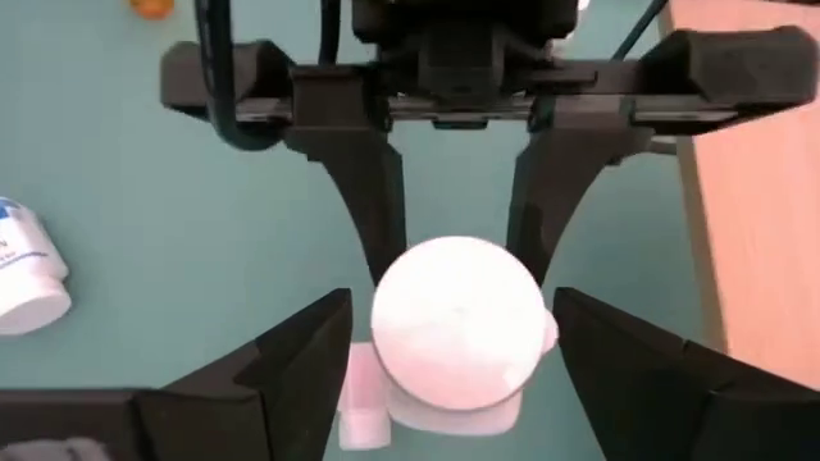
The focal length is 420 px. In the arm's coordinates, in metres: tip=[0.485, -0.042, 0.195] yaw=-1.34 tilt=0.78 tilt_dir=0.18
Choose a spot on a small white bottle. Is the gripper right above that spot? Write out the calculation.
Small white bottle: pixel (35, 300)
Going straight down, the gripper lands at: (452, 303)
Gap right in the picture: about -0.240 m
Gap up in the picture: about 0.037 m
Picture right, in the arm's axes = (cos(yaw), sin(yaw)) = (cos(-1.34), sin(-1.34)) = (0.229, -0.973)
Picture up, in the arm's axes = (-sin(yaw), cos(yaw)) = (0.973, 0.229)
Move = gap right * picture right + gap up * picture up = -0.240 * (0.229, -0.973) + 0.037 * (0.973, 0.229) = (-0.019, 0.242) m
New position = tip + move = (0.485, -0.042) + (-0.019, 0.242) = (0.466, 0.200) m
Length of the move = sqrt((-0.019)^2 + 0.242^2) = 0.243 m
Lined up (within 0.02 m)? 0.243 >= 0.02, so no
